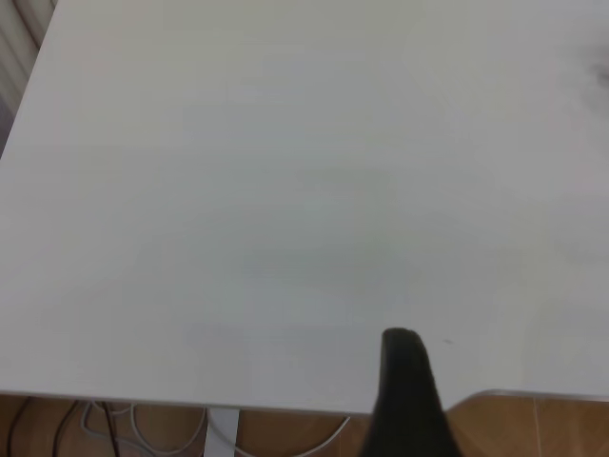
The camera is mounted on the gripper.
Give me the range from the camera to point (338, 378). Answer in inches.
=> ~18 inches
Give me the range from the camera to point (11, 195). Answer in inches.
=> ~21 inches
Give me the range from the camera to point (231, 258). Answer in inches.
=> ~20 inches
